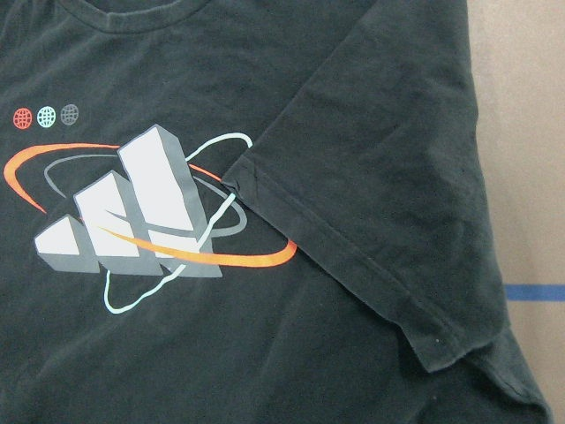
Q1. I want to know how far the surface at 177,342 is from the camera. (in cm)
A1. Its depth is about 28.7 centimetres.

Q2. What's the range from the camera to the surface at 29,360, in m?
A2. Estimated at 0.313 metres.

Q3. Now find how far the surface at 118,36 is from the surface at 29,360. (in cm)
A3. Approximately 26.2 centimetres.

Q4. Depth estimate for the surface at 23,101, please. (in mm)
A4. That's 341 millimetres.

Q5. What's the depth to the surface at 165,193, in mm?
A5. It's about 305 millimetres away.

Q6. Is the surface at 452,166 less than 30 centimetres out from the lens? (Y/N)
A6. Y

